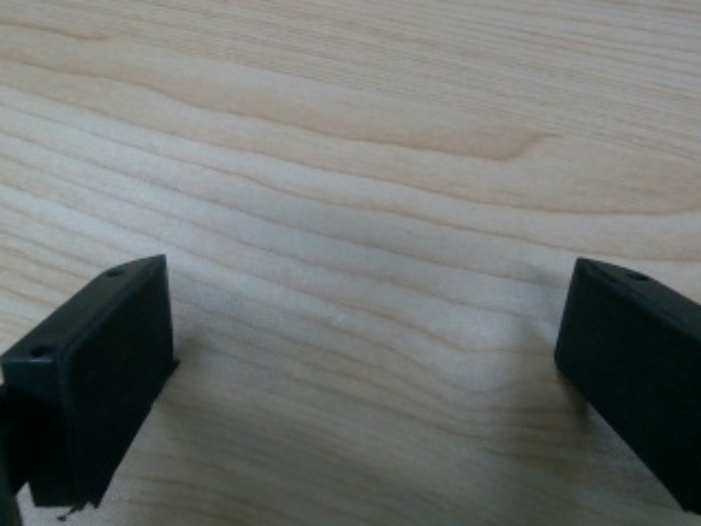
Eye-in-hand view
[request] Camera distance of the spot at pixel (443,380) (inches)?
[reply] about 3.9 in
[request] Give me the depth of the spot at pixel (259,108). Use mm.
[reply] about 132 mm
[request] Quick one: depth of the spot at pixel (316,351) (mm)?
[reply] about 101 mm
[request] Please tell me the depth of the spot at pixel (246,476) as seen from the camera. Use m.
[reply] about 0.089 m
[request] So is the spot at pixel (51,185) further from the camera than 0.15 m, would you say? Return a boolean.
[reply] false
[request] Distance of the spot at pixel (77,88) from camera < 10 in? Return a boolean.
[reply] true
